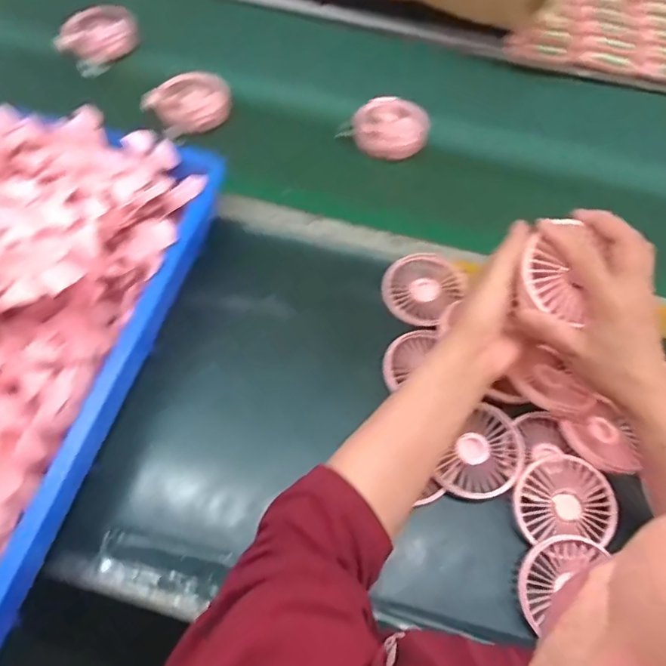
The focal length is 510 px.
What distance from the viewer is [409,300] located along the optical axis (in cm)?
55.7

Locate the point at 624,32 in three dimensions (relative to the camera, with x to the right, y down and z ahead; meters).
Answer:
(0.468, -0.481, 0.816)

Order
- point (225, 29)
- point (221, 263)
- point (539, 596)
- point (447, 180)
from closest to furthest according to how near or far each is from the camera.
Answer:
1. point (539, 596)
2. point (221, 263)
3. point (447, 180)
4. point (225, 29)

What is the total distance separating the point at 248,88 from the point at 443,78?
318 mm

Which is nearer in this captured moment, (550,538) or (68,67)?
(550,538)

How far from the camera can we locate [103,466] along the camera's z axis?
0.47 m

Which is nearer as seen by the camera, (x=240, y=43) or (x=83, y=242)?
(x=83, y=242)

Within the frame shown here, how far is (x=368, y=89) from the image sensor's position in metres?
0.84

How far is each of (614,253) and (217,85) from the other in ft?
1.83

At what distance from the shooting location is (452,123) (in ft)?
2.69

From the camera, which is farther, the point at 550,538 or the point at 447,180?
the point at 447,180

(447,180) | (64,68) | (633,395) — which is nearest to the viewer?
(633,395)

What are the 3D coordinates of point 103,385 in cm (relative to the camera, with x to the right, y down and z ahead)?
(-20.6, 4.7, 45.5)

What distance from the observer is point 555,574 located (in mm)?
430

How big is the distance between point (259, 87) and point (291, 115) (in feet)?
0.60

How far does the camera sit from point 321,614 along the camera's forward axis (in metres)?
0.27

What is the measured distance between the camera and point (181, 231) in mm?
505

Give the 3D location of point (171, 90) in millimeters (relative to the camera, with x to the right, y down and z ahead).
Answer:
(-217, -325, 684)

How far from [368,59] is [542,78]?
276 millimetres

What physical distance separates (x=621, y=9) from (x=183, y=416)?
959mm

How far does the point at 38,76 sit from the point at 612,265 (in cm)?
79.5

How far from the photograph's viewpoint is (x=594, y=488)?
18.00 inches

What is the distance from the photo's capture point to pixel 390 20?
84.9 centimetres
